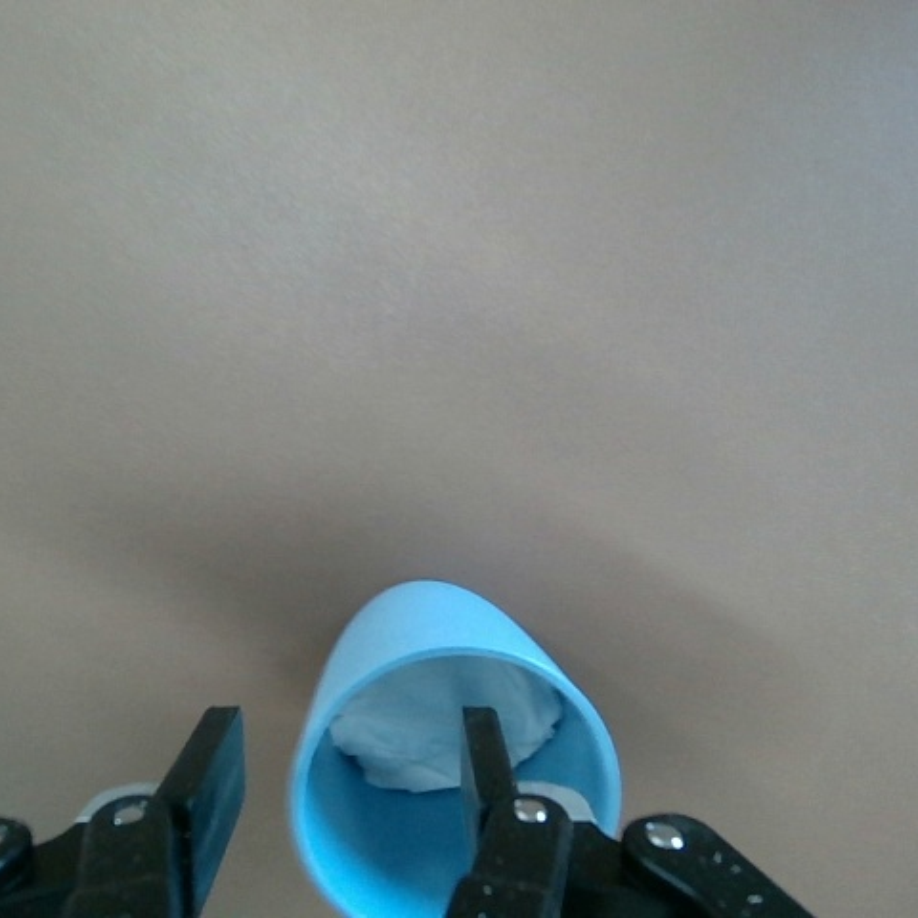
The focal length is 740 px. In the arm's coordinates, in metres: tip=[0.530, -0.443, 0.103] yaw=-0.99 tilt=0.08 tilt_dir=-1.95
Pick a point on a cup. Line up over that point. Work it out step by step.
Cup: at (383, 852)
Where the gripper would land: (351, 689)
Gap right in the image ~ 0.007 m
Gap up in the image ~ -0.059 m
Image right, in the arm's axes = (cos(yaw), sin(yaw)) = (cos(-0.99), sin(-0.99)) = (0.549, -0.836)
Image up, in the arm's axes = (-sin(yaw), cos(yaw)) = (0.836, 0.549)
Move = gap right * image right + gap up * image up = 0.007 * (0.549, -0.836) + (-0.059) * (0.836, 0.549) = (-0.045, -0.038) m
Goal = tip + move = (0.530, -0.443) + (-0.045, -0.038) = (0.485, -0.481) m
Distance to move = sqrt((-0.045)**2 + (-0.038)**2) = 0.059 m
Lined up to begin with (within 0.02 m)? 0.059 >= 0.02, so no
